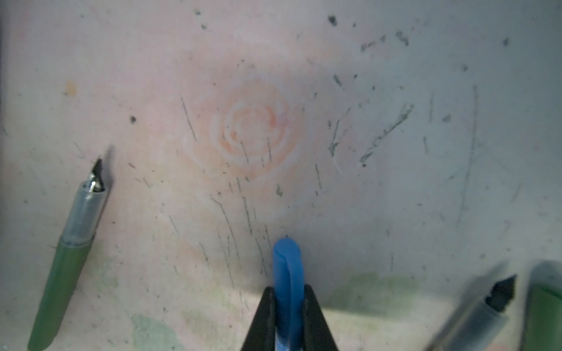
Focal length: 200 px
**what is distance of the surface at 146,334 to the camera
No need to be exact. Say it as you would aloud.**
Eleven centimetres

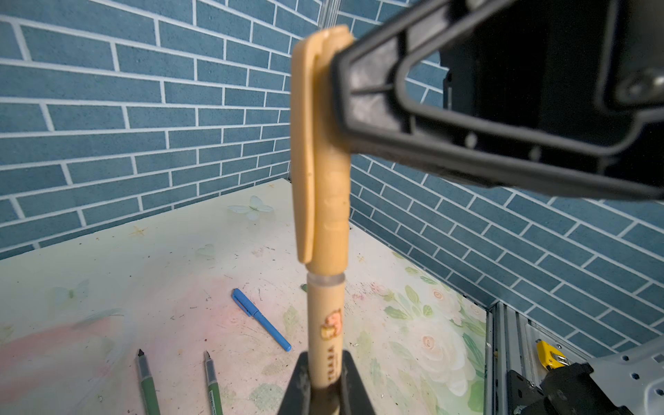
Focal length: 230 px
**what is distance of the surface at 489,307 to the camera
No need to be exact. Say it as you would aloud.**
Sixty-three centimetres

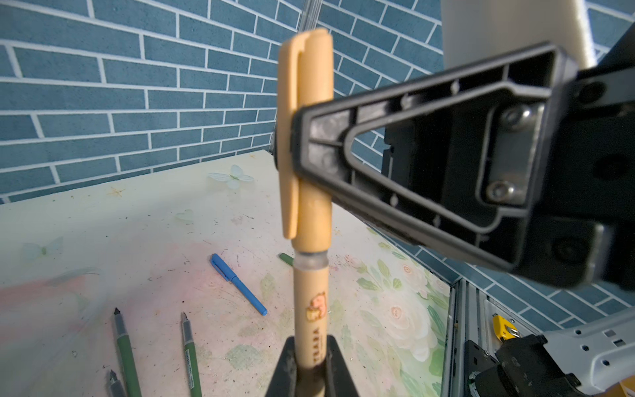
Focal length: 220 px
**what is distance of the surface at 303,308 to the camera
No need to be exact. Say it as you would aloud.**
Seven centimetres

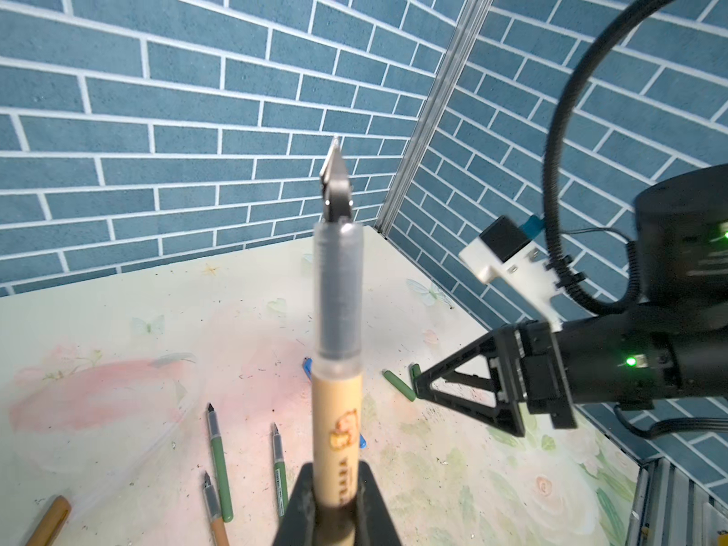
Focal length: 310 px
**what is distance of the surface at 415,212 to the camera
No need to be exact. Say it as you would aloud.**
Eighty-one centimetres

